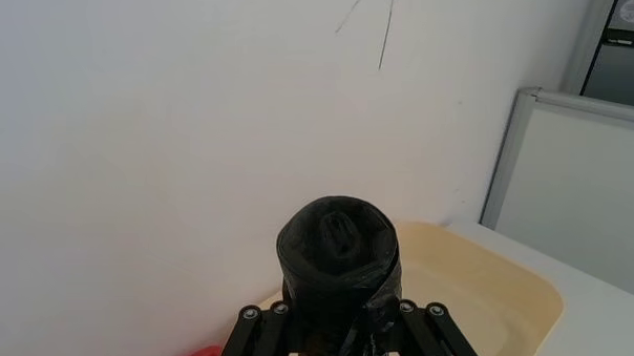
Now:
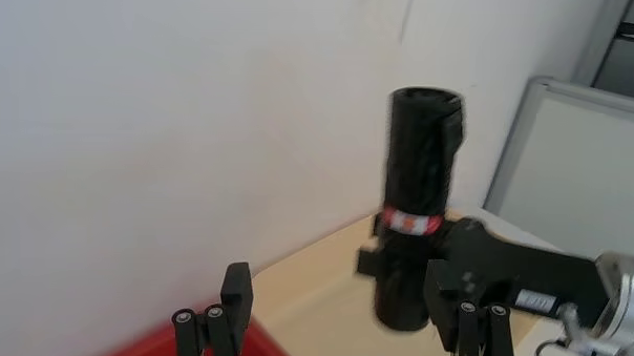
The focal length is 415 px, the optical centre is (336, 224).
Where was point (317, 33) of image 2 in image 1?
[294, 64]
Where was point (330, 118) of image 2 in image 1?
[314, 147]
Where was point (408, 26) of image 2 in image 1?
[389, 50]
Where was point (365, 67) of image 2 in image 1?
[347, 94]
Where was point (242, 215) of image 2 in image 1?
[229, 253]
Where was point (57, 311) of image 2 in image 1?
out of view
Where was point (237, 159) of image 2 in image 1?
[219, 197]
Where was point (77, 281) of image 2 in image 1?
[54, 338]
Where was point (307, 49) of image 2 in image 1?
[284, 82]
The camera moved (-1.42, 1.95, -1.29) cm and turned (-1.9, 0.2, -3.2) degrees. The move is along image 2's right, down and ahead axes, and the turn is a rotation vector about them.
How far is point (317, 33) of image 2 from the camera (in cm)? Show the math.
In image 1: (294, 64)
Lens distortion: small
Corrected for the turn = (294, 64) rotated by (1.9, -0.2, 3.2) degrees = (301, 46)
Shift in x = 301 - 317 = -16 px
Pixels from centre = 301 - 336 = -35 px
Depth = (focal length × move right - pixels from centre × move ahead) / shift = (415 × (-1.42) - (-35) × (-1.29)) / (-16) = (-589.3 - 45.15) / (-16) = -634.45 / (-16) = 39.7 cm
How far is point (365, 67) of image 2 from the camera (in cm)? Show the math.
In image 1: (347, 94)
Lens distortion: small
Corrected for the turn = (347, 94) rotated by (1.9, -0.2, 3.2) degrees = (353, 80)
Shift in y = 80 - 67 = 13 px
Pixels from centre = 80 - 224 = -144 px
Depth = (focal length × move down - pixels from centre × move ahead) / shift = (415 × 1.95 - (-144) × (-1.29)) / 13 = (809.25 - 185.76) / 13 = 623.49 / 13 = 48.0 cm
